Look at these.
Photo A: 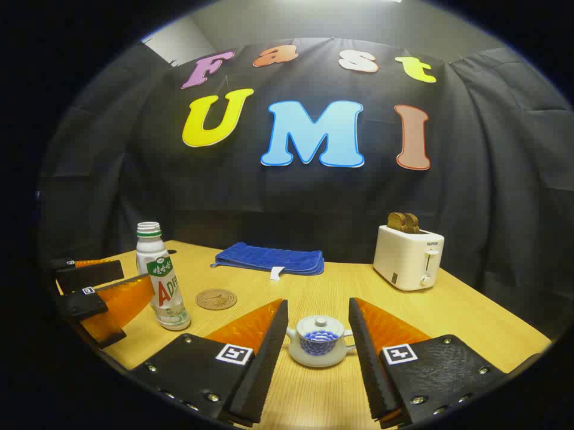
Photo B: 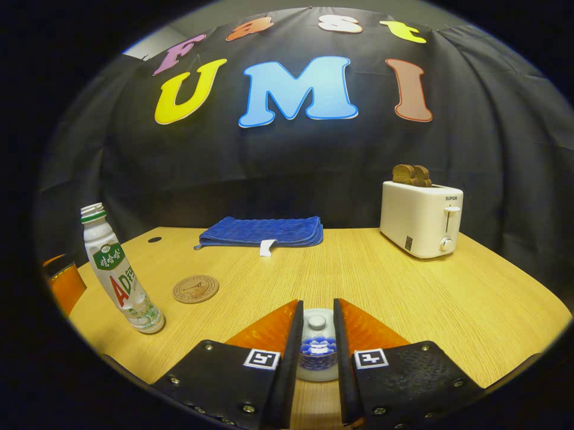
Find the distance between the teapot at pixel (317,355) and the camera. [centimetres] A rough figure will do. Approximately 9 cm
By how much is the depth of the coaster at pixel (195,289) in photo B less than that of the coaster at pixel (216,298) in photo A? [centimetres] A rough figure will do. 7 cm
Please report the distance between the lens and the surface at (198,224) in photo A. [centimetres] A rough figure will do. Approximately 73 cm
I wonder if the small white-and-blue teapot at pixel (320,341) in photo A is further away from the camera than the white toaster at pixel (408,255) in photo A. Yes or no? No
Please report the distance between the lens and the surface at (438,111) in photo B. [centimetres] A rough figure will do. Approximately 41 cm
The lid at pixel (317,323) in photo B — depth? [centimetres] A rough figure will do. Approximately 11 cm
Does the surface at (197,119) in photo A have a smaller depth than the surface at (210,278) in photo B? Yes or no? No
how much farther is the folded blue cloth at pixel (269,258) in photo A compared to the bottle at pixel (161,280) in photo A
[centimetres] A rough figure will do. Approximately 39 cm
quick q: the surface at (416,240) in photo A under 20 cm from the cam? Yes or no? No
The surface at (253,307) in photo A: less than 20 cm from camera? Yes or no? No
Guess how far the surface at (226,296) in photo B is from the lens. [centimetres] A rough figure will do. Approximately 26 cm
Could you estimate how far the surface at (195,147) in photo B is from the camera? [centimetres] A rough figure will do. Approximately 57 cm
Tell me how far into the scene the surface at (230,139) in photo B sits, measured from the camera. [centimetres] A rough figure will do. Approximately 54 cm
